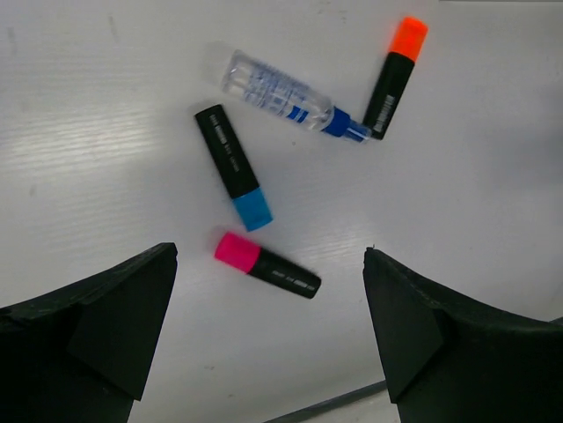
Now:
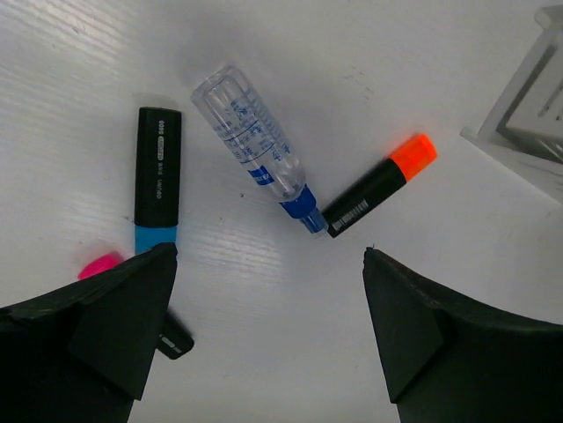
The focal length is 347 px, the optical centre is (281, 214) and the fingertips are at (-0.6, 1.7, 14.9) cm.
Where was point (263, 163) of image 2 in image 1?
[294, 105]
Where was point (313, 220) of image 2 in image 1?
[355, 130]
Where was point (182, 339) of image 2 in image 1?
[310, 277]
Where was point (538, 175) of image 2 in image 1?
out of view
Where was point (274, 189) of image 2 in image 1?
[313, 120]
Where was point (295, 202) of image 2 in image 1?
[332, 124]
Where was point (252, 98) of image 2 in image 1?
[263, 63]
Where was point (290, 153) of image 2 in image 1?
[311, 88]
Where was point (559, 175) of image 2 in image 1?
out of view
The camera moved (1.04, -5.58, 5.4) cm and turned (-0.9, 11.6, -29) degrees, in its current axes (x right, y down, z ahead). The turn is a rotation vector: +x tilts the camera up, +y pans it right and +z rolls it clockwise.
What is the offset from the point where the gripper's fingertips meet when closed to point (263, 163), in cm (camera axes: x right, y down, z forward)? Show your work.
Match in image 1: (294, 105)
Lens distortion: small
With the camera's turn undone = (294, 105) rotated by (0.9, -11.6, 29) degrees = (279, 102)
Parallax in y = 102 - 163 = -61 px
Pixels from centre = 102 - 214 = -112 px
Depth = (focal length * move down - pixels from centre * move ahead) / parallax = (347 * (-5.58) - (-112) * 5.4) / (-61) = (-1936.26 - (-604.8)) / (-61) = -1331.46 / (-61) = 21.8 cm
Right of the camera = (x - centre x) * depth / focal length = (263 - 281) * 21.8 / 347 = -1.1 cm
Down from the camera = (y - centre y) * depth / focal length = (163 - 214) * 21.8 / 347 = -3.2 cm
From the fingertips = (right, down, depth) - fingertips = (-1.1, -3.2, 21.8) - (-0.6, 1.7, 14.9) = (-0.5, -4.9, 6.9) cm
Between the fingers? no
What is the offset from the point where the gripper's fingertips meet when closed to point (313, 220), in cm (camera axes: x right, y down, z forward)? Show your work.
Match in image 1: (355, 130)
Lens distortion: small
With the camera's turn undone = (355, 130) rotated by (0.9, -11.6, 29) degrees = (318, 155)
Parallax in y = 155 - 220 = -65 px
Pixels from centre = 155 - 214 = -59 px
Depth = (focal length * move down - pixels from centre * move ahead) / parallax = (347 * (-5.58) - (-59) * 5.4) / (-65) = (-1936.26 - (-318.6)) / (-65) = -1617.66 / (-65) = 24.9 cm
Right of the camera = (x - centre x) * depth / focal length = (313 - 281) * 24.9 / 347 = 2.3 cm
Down from the camera = (y - centre y) * depth / focal length = (220 - 214) * 24.9 / 347 = 0.4 cm
From the fingertips = (right, down, depth) - fingertips = (2.3, 0.4, 24.9) - (-0.6, 1.7, 14.9) = (2.9, -1.3, 10.0) cm
Between the fingers? no
